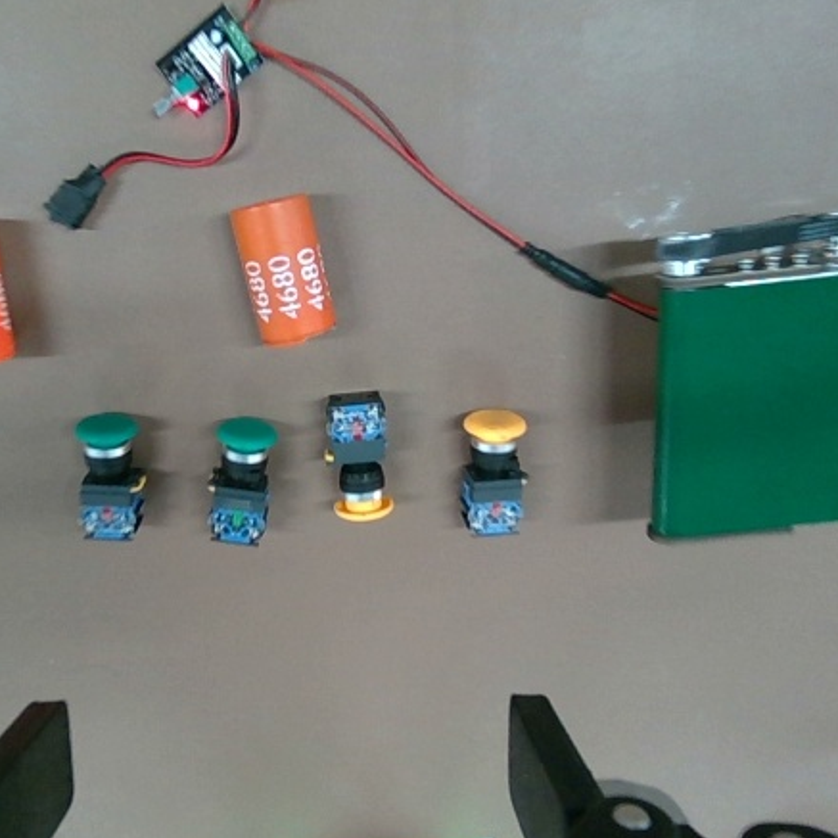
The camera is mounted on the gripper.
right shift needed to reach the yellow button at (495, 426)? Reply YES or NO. YES
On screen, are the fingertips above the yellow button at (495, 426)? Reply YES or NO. NO
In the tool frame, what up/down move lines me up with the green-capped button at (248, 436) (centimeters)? 3.4 cm up
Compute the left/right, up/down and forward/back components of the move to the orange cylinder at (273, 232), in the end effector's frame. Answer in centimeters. 2.8 cm left, 15.0 cm up and 25.6 cm forward
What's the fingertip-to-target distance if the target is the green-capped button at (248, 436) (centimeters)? approx. 30.9 cm
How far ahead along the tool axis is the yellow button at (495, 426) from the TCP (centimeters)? approx. 30.2 cm
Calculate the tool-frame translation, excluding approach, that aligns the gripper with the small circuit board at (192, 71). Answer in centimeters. 7.2 cm left and 24.0 cm up
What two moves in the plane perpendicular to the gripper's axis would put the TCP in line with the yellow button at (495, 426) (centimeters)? 10.5 cm right and 4.1 cm up
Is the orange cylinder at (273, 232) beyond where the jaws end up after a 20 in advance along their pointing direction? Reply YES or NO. NO
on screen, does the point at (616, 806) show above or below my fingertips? below
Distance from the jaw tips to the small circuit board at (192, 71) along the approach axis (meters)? approx. 0.265 m
